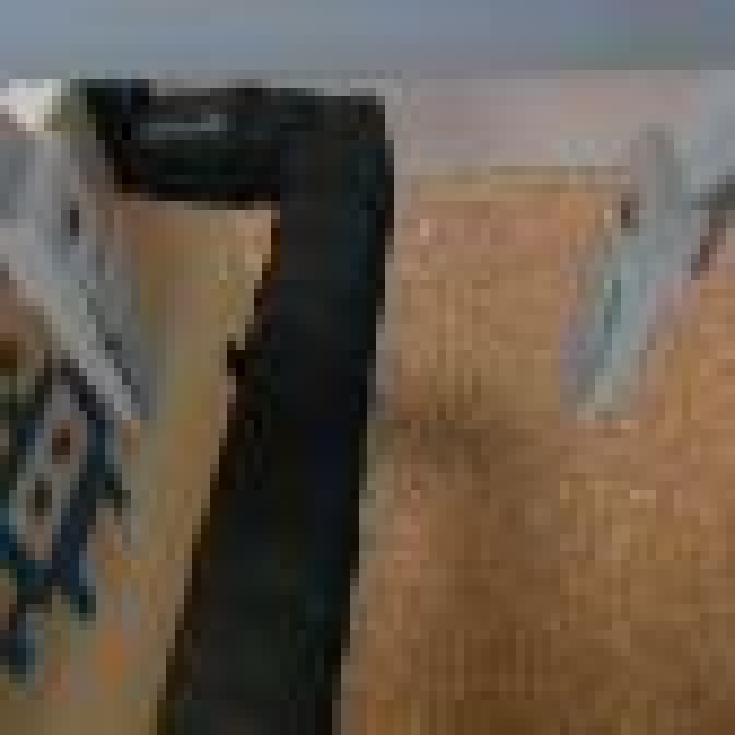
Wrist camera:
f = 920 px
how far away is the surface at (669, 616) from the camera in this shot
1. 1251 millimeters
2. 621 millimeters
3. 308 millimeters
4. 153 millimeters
3
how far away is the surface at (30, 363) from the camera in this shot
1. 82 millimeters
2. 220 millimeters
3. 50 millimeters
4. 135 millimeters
2
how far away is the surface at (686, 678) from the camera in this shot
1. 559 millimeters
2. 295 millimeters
2
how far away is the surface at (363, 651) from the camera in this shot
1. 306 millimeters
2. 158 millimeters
1
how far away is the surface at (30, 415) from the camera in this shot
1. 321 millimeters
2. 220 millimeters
2
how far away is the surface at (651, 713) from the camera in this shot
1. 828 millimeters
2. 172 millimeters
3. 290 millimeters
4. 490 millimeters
3
